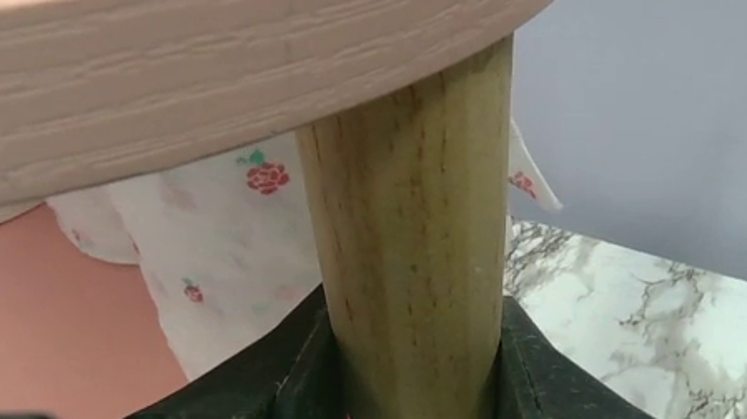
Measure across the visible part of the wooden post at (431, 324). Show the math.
True size ≈ 2.8 cm
Endpoints: (332, 320), (500, 327)
Size in pixels = sqrt((500 - 332)^2 + (327 - 320)^2) = 168 px
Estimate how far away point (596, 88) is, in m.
0.528
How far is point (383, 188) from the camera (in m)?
0.083
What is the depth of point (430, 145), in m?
0.080
